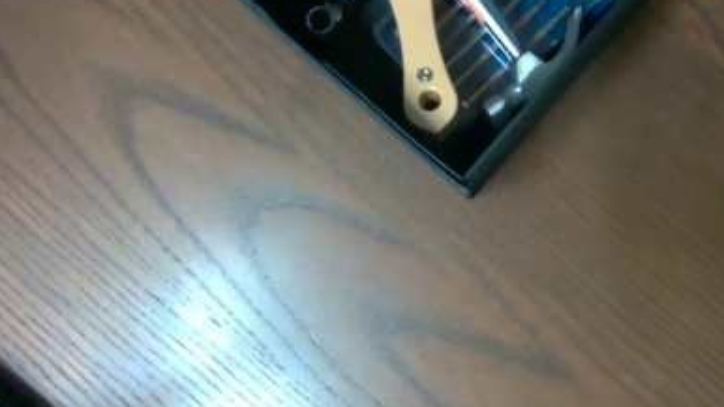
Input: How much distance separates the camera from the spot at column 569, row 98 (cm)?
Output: It's roughly 32.0cm from the lens.
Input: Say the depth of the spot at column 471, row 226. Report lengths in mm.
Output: Its depth is about 326mm.
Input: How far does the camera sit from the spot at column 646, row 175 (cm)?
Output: 31.1cm.
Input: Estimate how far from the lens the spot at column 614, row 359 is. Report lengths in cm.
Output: The camera is 31.0cm from the spot at column 614, row 359.
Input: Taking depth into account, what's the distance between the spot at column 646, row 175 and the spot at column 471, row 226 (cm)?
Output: About 9.7cm, straight-line.
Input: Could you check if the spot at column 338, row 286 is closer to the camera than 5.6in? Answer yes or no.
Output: no
